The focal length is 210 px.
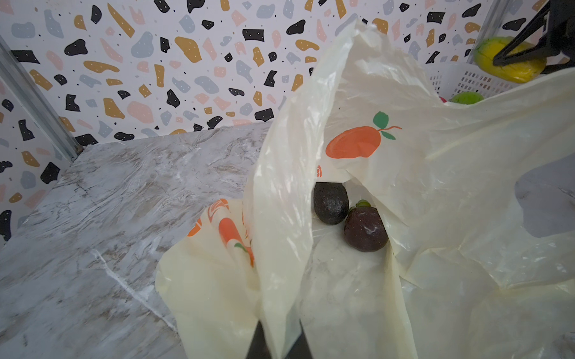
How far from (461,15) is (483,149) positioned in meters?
0.665

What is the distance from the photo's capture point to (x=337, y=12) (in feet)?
1.805

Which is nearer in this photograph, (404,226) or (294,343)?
(294,343)

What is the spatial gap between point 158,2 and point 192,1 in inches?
2.78

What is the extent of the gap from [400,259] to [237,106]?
537 millimetres

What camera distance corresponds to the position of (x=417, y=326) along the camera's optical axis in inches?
9.57

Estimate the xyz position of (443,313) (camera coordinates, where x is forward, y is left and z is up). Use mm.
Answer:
(252, -184, -148)

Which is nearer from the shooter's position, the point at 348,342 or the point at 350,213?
the point at 348,342

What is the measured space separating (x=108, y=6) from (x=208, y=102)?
25.0 cm

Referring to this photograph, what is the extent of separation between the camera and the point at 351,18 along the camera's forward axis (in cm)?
56.5

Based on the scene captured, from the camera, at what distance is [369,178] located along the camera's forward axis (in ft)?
0.781

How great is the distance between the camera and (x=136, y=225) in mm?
359

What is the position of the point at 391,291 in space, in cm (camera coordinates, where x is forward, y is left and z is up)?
(27.2, -13.2, -13.3)

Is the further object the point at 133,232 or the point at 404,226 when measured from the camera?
the point at 133,232

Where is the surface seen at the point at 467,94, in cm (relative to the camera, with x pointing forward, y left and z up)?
(52.0, -42.2, 18.6)

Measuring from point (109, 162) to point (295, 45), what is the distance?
21.03 inches

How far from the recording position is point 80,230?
35.5 cm

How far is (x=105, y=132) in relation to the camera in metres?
0.573

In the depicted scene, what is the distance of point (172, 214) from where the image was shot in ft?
1.234

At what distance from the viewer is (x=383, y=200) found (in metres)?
0.254

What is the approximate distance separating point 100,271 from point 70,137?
0.454m

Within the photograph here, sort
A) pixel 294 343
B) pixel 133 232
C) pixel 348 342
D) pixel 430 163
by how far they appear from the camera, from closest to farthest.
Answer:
pixel 294 343 → pixel 430 163 → pixel 348 342 → pixel 133 232

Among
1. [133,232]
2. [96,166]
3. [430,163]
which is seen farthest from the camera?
[96,166]
